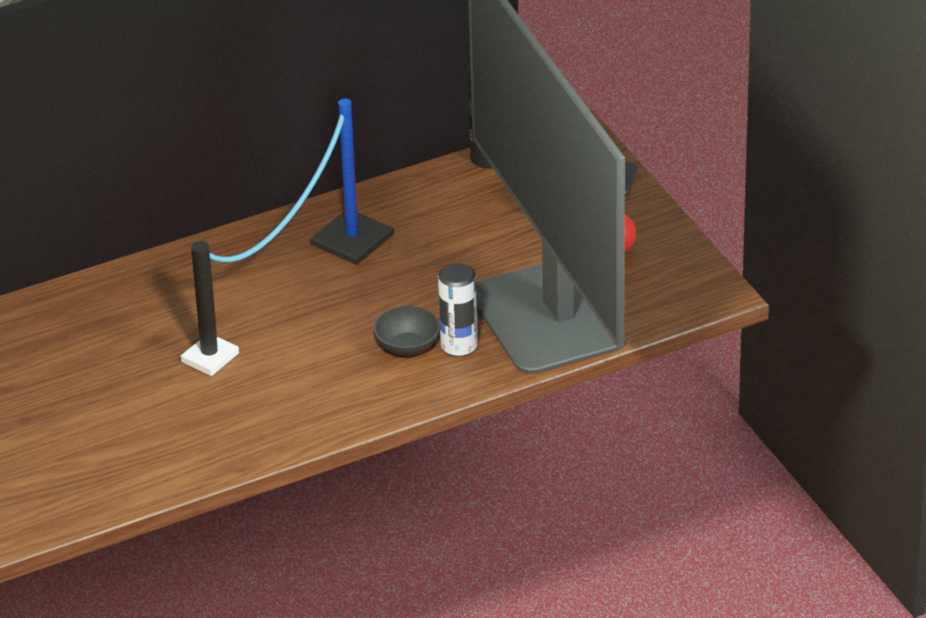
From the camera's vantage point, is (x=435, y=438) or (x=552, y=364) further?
(x=435, y=438)

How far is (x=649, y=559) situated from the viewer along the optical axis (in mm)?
5991

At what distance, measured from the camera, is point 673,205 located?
216.35 inches

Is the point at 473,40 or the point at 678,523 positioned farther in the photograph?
the point at 678,523

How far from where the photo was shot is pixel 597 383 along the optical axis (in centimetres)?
633.9

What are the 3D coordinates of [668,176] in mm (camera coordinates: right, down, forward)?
(382, -245, 6791)

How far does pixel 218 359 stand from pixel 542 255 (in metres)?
0.488

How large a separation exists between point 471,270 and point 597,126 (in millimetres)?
397

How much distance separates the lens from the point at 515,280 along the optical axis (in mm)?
5349

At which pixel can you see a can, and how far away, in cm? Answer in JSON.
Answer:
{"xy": [458, 309], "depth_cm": 517.5}

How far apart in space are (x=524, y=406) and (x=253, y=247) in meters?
1.166

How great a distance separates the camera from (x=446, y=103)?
5920 millimetres

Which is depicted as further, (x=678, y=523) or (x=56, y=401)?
(x=678, y=523)

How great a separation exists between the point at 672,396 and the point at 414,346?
1192 millimetres

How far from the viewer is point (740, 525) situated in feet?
19.847

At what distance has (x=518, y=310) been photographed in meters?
5.294

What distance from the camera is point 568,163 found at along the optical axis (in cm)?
500.9

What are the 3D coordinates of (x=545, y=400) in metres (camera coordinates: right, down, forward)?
(0.143, 0.158, 6.307)
